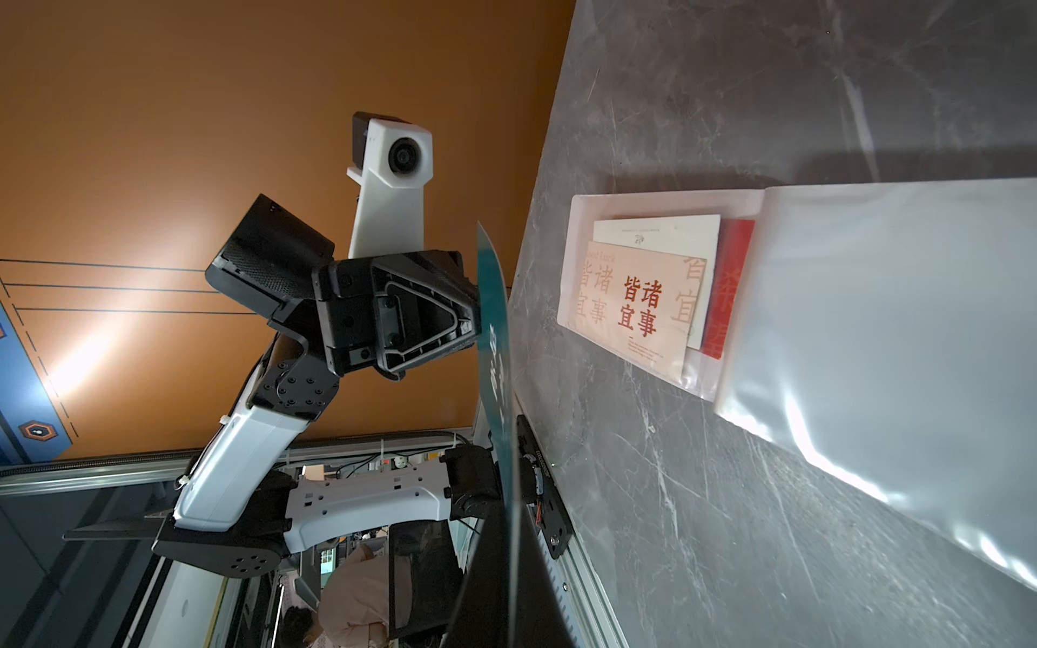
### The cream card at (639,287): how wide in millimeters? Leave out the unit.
96

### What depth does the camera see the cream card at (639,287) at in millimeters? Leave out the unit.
330

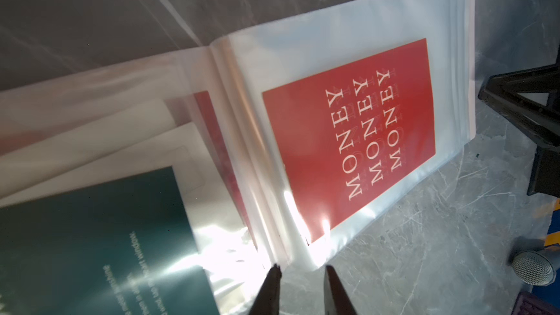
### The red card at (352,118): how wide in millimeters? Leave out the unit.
94

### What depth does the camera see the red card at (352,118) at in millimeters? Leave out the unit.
142

